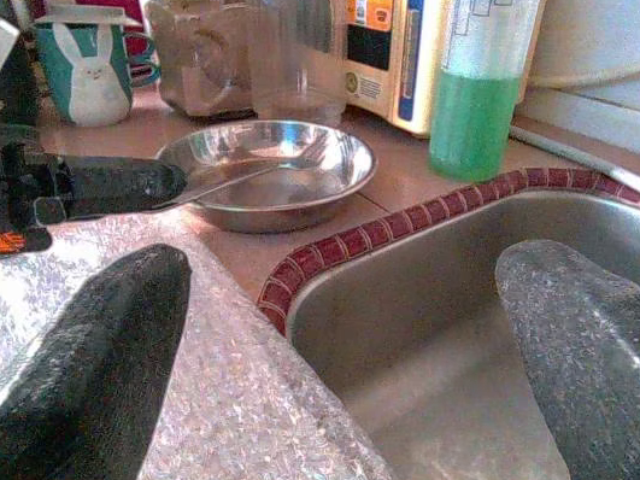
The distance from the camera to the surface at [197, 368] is 7.8 inches.
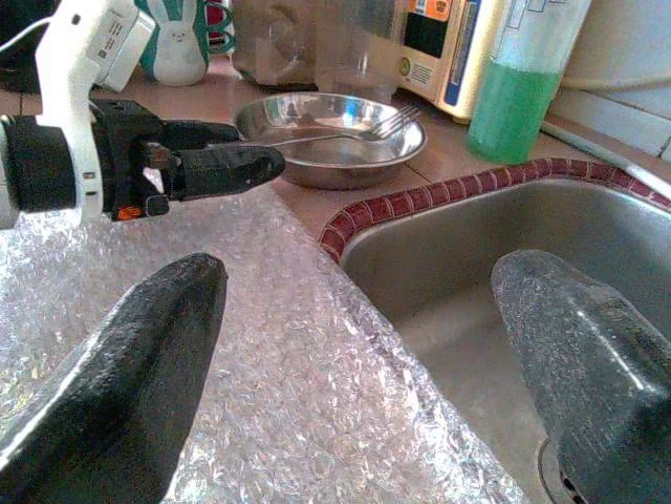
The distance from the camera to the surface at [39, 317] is 7.5 inches.
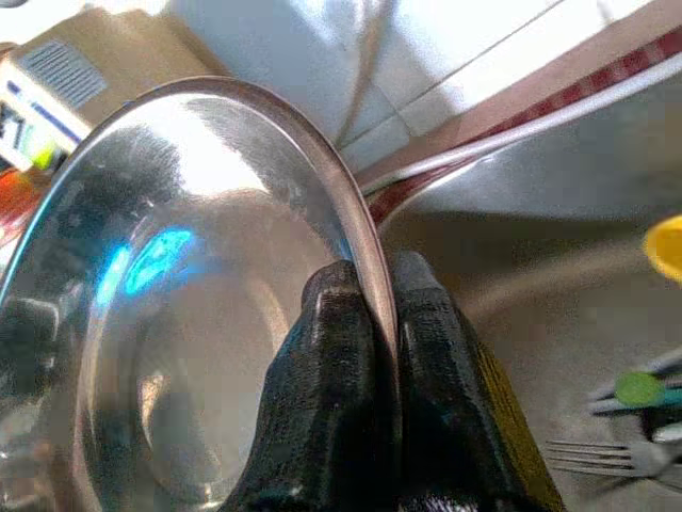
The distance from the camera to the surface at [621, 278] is 13.1 inches.
